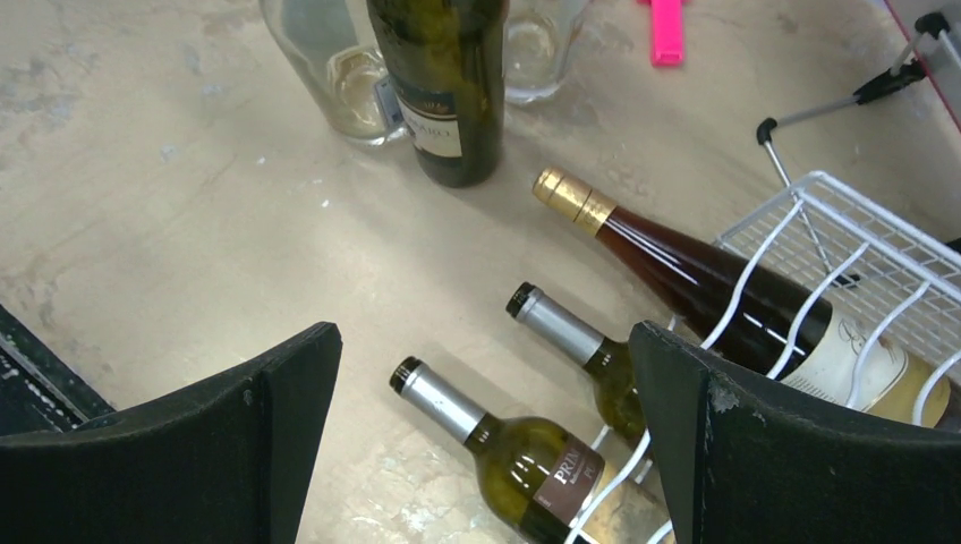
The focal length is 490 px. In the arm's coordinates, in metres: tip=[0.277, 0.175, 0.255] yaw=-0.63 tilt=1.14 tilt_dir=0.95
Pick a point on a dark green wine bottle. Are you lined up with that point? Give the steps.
Dark green wine bottle: pixel (602, 356)
Going straight down, the gripper lands at: (488, 376)
Gap right in the image: about 0.078 m
Gap up in the image: about 0.010 m
Image right, in the arm's axes = (cos(yaw), sin(yaw)) = (cos(-0.63), sin(-0.63)) = (0.808, -0.589)
Image up, in the arm's axes = (-sin(yaw), cos(yaw)) = (0.589, 0.808)
Move = gap right * image right + gap up * image up = 0.078 * (0.808, -0.589) + 0.010 * (0.589, 0.808) = (0.069, -0.038) m
Goal = tip + move = (0.277, 0.175) + (0.069, -0.038) = (0.346, 0.137) m
Distance to move = sqrt(0.069^2 + (-0.038)^2) = 0.079 m
Lined up (within 0.02 m)? 0.079 >= 0.02, so no
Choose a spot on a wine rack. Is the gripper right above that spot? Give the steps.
Wine rack: pixel (818, 235)
Going straight down, the gripper lands at: (488, 376)
Gap right in the image: about 0.277 m
Gap up in the image: about 0.115 m
Image right, in the arm's axes = (cos(yaw), sin(yaw)) = (cos(-0.63), sin(-0.63)) = (0.808, -0.589)
Image up, in the arm's axes = (-sin(yaw), cos(yaw)) = (0.589, 0.808)
Move = gap right * image right + gap up * image up = 0.277 * (0.808, -0.589) + 0.115 * (0.589, 0.808) = (0.292, -0.070) m
Goal = tip + move = (0.277, 0.175) + (0.292, -0.070) = (0.569, 0.105) m
Distance to move = sqrt(0.292^2 + (-0.070)^2) = 0.300 m
Lined up (within 0.02 m)? 0.300 >= 0.02, so no
